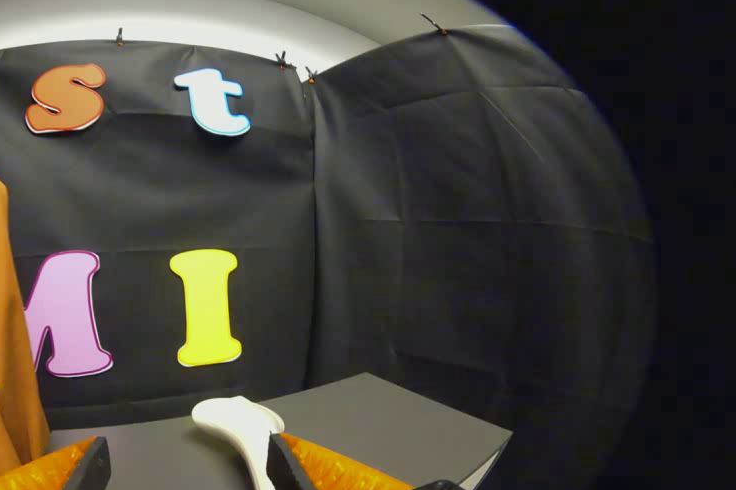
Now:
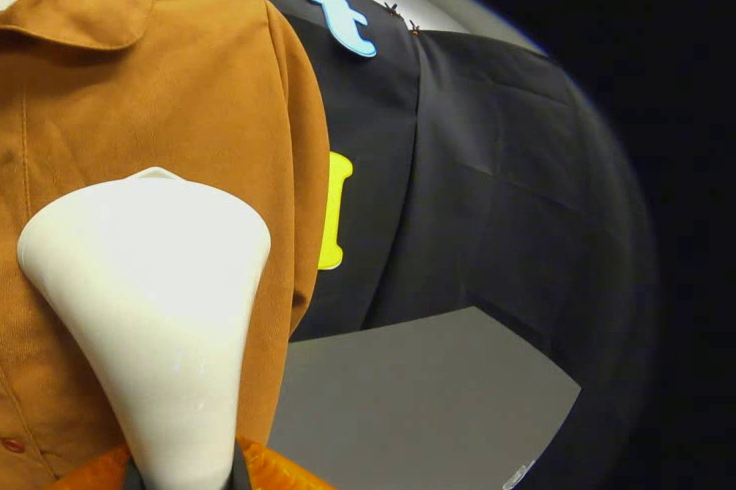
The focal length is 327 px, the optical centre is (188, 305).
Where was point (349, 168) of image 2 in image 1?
[233, 261]
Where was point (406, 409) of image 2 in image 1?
[169, 481]
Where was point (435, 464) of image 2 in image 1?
out of view
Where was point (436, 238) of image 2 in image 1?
[353, 305]
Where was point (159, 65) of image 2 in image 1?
out of view
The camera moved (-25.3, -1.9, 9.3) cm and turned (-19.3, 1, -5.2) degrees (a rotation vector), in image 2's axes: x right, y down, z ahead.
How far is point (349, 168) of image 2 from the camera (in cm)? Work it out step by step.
In image 1: (233, 261)
Lens distortion: too large to triangulate
Depth ≈ 66.3 cm
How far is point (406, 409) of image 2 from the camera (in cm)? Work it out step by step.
In image 1: (169, 481)
Lens distortion: too large to triangulate
Depth ≈ 25.5 cm
